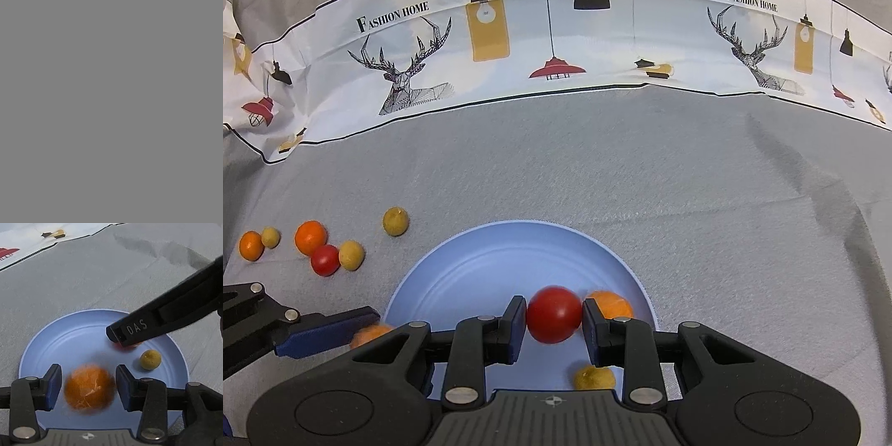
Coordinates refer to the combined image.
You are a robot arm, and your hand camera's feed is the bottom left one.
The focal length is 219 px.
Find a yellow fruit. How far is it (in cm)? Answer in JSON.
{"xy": [150, 359], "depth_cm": 26.1}
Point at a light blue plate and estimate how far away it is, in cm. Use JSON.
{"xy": [43, 337], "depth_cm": 28.5}
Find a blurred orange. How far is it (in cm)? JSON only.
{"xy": [90, 390], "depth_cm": 13.2}
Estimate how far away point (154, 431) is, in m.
0.06
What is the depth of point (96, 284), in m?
0.41
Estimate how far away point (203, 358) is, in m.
0.29
